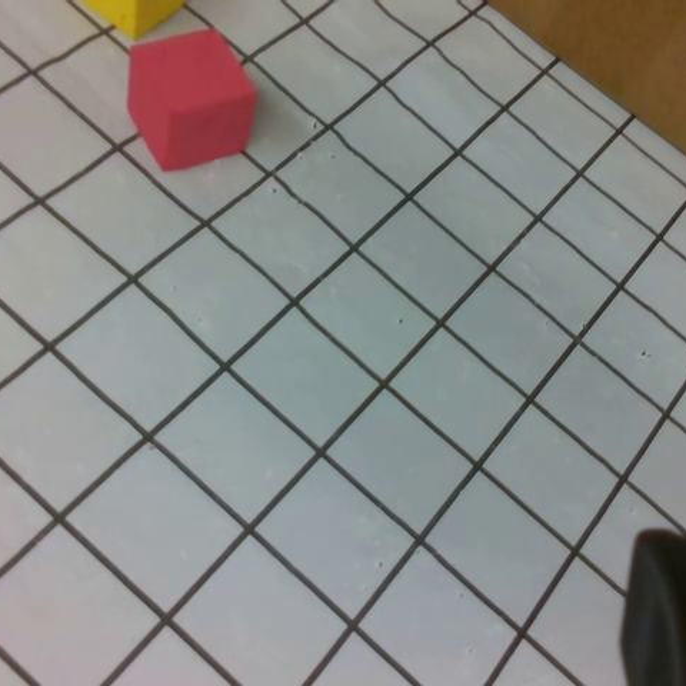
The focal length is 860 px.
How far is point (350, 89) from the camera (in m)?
0.389
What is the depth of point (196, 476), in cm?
29.5
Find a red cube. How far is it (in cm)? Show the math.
Position in the image: (190, 89)
Edge pixels: (177, 36), (206, 161)
Span in pixels = sqrt((206 - 177)^2 + (161 - 36)^2) = 128 px
Actual span ≈ 4.9 cm
Distance = focal length * actual span / span in pixels = 860 * 4.9 / 128 = 32.9 cm
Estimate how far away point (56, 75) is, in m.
0.349
